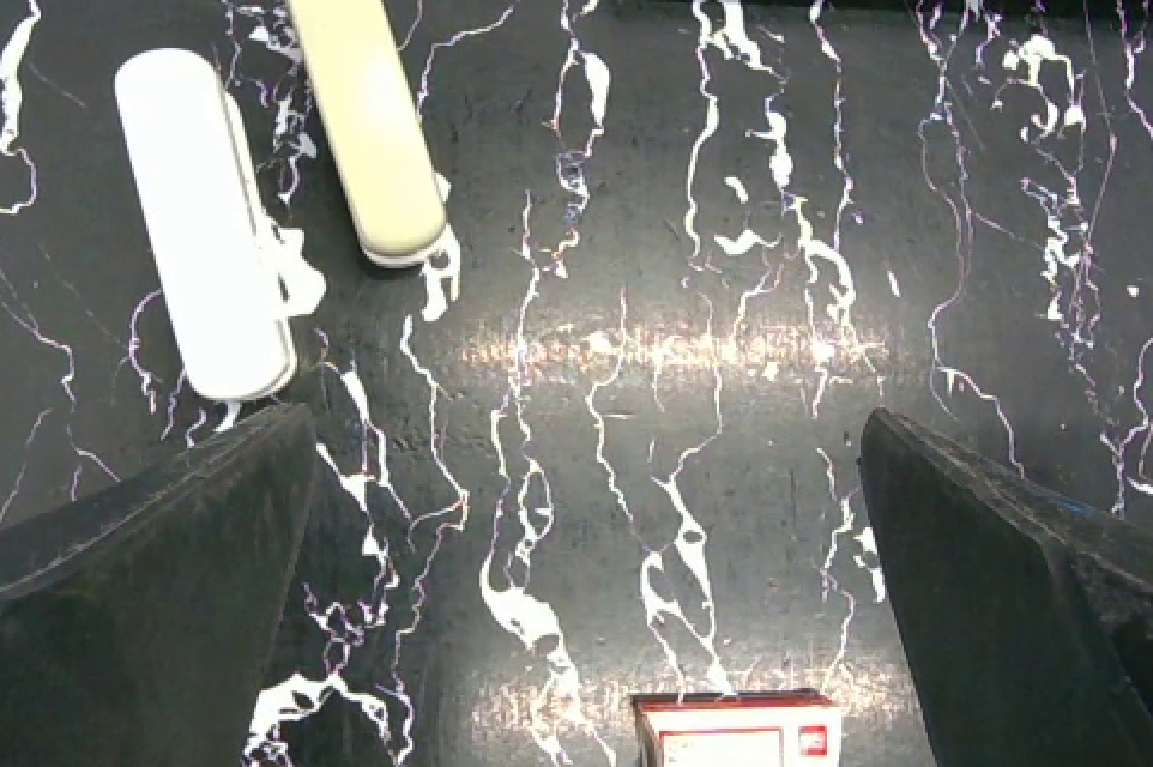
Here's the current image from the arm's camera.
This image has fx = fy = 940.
A gripper closing on the long white rounded plastic stapler at (209, 231) needs an opening of about 3.3 centimetres.
At full length, the long white rounded plastic stapler at (209, 231) measures close to 10.4 centimetres.
The distance of the cream-coloured rounded stapler at (358, 75) from the long white rounded plastic stapler at (209, 231) is about 6.4 centimetres.
